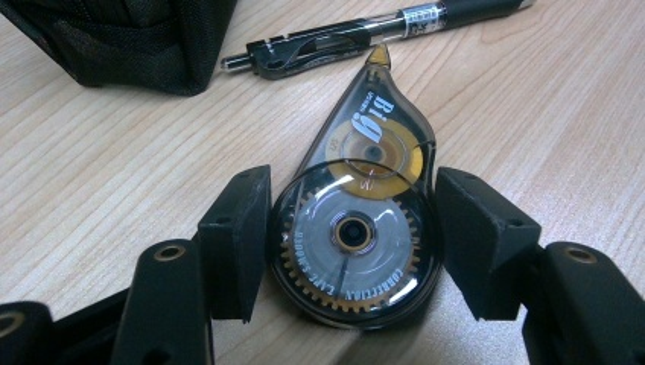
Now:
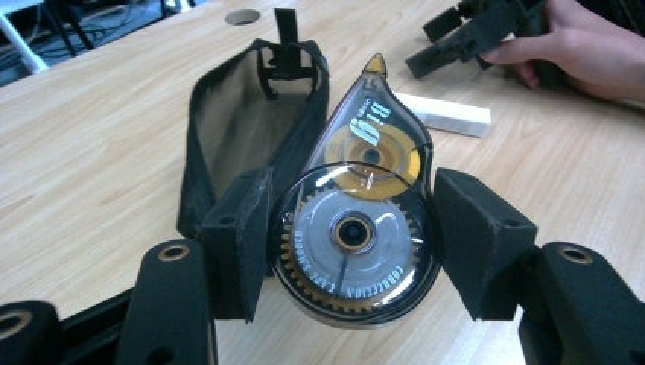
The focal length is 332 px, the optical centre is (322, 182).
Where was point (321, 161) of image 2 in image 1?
moved
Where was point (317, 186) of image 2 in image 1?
moved
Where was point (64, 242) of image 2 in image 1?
out of view
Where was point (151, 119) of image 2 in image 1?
out of view
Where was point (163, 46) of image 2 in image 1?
out of view
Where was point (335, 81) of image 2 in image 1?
out of view
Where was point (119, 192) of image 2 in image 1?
out of view
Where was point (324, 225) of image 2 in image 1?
moved
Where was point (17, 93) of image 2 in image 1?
out of view
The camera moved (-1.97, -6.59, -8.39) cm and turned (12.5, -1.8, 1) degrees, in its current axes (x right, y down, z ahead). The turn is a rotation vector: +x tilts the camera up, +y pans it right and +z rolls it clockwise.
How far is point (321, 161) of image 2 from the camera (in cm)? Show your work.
In image 1: it moved, so can't triangulate
Depth by eye ≈ 10.1 cm
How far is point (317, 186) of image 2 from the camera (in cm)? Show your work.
In image 1: it moved, so can't triangulate
Depth by eye ≈ 9.5 cm
